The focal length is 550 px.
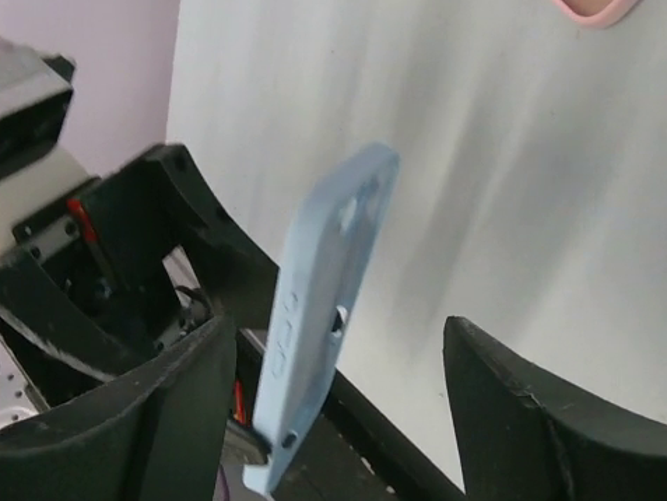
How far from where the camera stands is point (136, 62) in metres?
0.67

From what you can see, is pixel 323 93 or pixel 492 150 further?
pixel 323 93

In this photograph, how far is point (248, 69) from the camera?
0.51m

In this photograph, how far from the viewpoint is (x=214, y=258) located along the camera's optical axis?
0.905ft

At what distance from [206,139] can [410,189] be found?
1.046 feet

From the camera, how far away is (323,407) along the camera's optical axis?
0.42 m

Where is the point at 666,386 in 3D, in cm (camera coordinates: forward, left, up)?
(21.8, -13.6, -5.6)

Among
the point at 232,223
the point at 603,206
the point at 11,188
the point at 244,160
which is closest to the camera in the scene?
the point at 11,188

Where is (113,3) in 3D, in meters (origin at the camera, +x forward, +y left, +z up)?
(0.632, 0.251, 0.282)

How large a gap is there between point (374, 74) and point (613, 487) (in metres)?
0.34

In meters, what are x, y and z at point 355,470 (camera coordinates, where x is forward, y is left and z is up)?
(0.387, -0.016, -0.158)

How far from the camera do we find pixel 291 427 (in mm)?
215

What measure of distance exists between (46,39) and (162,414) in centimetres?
65.3

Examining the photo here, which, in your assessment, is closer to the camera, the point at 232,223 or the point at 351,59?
the point at 232,223

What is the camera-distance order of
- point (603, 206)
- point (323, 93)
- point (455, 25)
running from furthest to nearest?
point (323, 93)
point (455, 25)
point (603, 206)

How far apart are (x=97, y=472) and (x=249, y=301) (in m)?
0.22

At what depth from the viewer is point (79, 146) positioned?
67.3 cm

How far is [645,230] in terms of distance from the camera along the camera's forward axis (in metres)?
0.22

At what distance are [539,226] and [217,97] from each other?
396mm

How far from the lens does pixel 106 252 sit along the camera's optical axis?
0.24 metres

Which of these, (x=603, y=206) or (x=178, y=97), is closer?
(x=603, y=206)

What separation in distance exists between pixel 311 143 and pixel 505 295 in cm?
20.7

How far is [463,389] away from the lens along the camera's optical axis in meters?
0.12
